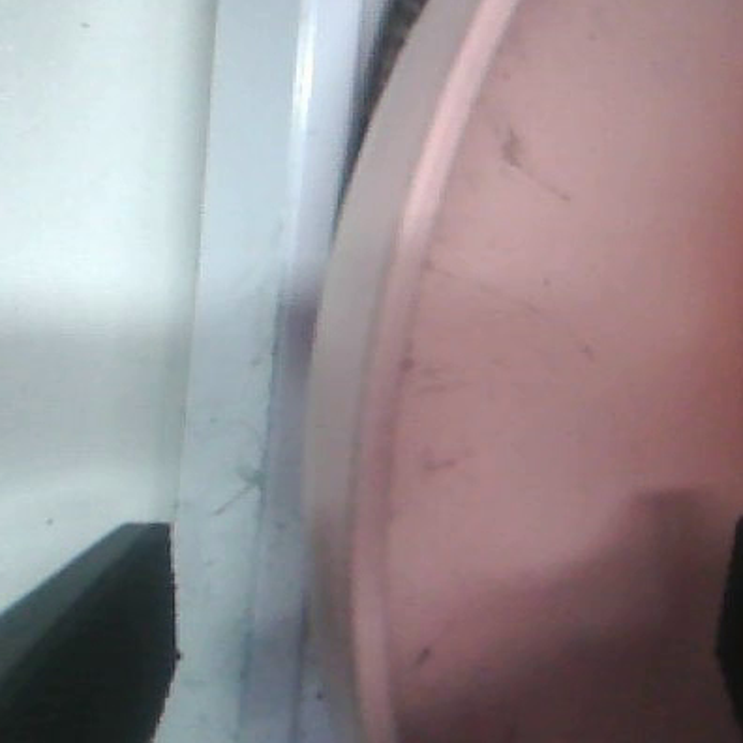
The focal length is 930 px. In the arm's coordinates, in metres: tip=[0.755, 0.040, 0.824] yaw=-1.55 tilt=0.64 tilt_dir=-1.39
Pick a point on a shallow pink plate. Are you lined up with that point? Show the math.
Shallow pink plate: at (539, 458)
Going straight down, the gripper lands at: (450, 589)
Error right in the image ≈ 0.018 m
Error up in the image ≈ 0.012 m
Image right, in the arm's axes = (cos(yaw), sin(yaw)) = (cos(-1.55), sin(-1.55)) = (0.021, -1.000)
Image up, in the arm's axes = (-sin(yaw), cos(yaw)) = (1.000, 0.021)
Move = error right · image right + error up · image up = 0.018 · (0.021, -1.000) + 0.012 · (1.000, 0.021) = (0.012, -0.018) m
Target = tip + move = (0.755, 0.040) + (0.012, -0.018) = (0.767, 0.022) m
Distance to move = √(0.012² + (-0.018)²) = 0.022 m
Lined up (within 0.02 m)? 0.022 ≥ 0.02, so no
